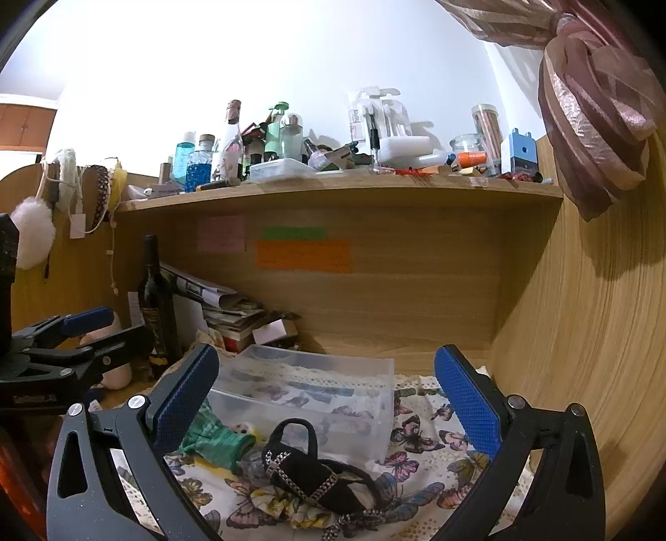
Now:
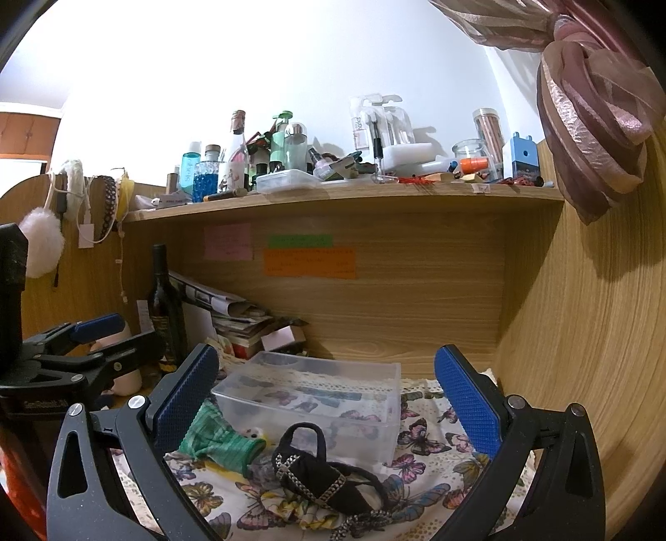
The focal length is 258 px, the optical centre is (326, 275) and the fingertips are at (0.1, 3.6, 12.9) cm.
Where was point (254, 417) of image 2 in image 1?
[245, 412]
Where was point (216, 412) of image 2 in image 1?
[205, 406]
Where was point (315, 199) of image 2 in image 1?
[309, 190]
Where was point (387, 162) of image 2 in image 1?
[384, 154]
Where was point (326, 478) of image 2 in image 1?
[318, 476]
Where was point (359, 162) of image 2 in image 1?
[355, 153]
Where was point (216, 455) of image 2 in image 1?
[205, 451]
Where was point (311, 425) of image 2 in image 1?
[302, 421]
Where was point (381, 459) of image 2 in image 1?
[374, 457]
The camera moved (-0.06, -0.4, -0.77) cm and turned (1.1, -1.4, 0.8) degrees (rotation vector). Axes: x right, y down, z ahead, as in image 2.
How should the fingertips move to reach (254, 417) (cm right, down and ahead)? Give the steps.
Match in image 1: (245, 412)
Lens distortion: too large to triangulate
Depth by eye ≈ 30.1 cm
Right of the camera ≈ -9.8 cm
Down from the camera ≈ 19.2 cm
From the fingertips = (right, down, depth) - fingertips = (-9.8, 19.2, 30.1) - (0.1, 3.6, 12.9) = (-9.9, 15.6, 17.2) cm
Between the fingers? no
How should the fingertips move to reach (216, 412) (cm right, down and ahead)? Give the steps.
Match in image 1: (205, 406)
Lens distortion: too large to triangulate
Depth by eye ≈ 26.5 cm
Right of the camera ≈ -13.6 cm
Down from the camera ≈ 16.9 cm
From the fingertips = (right, down, depth) - fingertips = (-13.6, 16.9, 26.5) - (0.1, 3.6, 12.9) = (-13.7, 13.3, 13.6) cm
Between the fingers? no
